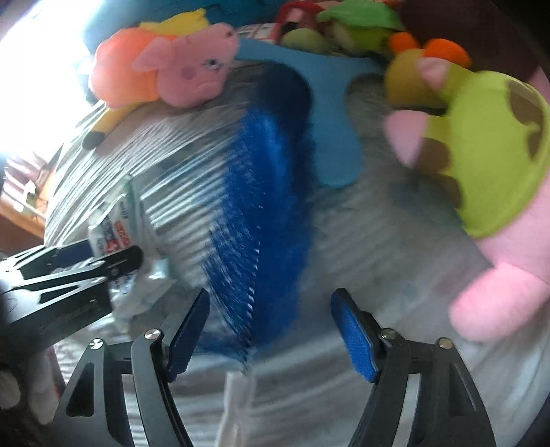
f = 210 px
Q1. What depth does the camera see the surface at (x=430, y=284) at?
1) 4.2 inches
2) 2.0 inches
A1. 1) 4.2 inches

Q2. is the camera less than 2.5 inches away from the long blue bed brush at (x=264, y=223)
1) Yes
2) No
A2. 2) No

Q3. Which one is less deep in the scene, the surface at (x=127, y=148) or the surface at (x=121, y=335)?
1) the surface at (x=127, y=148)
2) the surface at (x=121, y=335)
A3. 2) the surface at (x=121, y=335)

